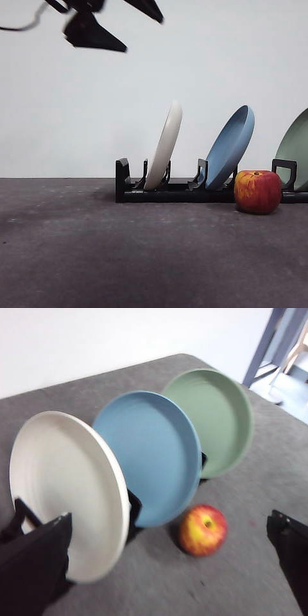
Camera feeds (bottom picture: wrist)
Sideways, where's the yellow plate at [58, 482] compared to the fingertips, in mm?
148mm to the left.

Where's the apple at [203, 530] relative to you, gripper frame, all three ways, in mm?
47mm to the right, 172mm down, 252mm forward.

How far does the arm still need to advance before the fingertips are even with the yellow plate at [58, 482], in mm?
235mm.

